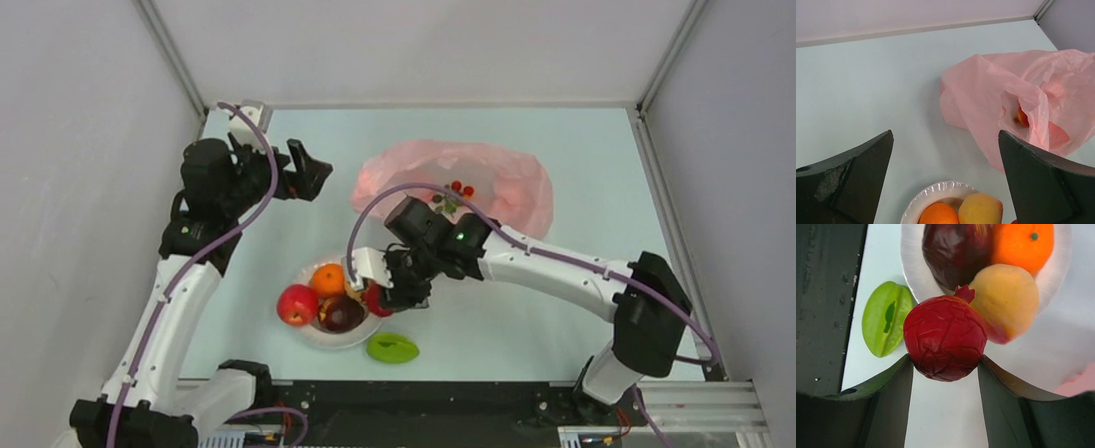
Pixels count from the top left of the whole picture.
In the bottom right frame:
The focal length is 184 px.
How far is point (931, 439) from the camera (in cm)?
29.9
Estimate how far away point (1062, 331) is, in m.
0.283
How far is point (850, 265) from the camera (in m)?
0.237
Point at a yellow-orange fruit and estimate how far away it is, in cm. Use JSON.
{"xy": [1004, 301], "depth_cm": 16.1}
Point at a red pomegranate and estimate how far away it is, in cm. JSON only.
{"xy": [945, 339], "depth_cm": 11.2}
